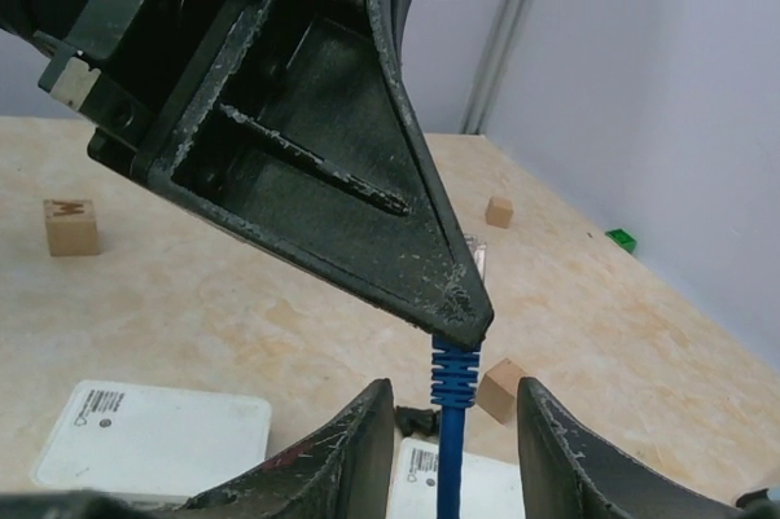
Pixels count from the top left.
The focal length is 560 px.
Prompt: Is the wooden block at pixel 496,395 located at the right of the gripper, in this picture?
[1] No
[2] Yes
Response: [2] Yes

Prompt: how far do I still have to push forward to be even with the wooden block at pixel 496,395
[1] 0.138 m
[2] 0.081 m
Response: [1] 0.138 m

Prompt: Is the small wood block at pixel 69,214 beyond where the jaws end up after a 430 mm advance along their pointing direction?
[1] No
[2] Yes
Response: [1] No

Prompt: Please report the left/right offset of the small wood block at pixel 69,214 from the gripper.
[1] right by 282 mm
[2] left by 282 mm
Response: [2] left by 282 mm

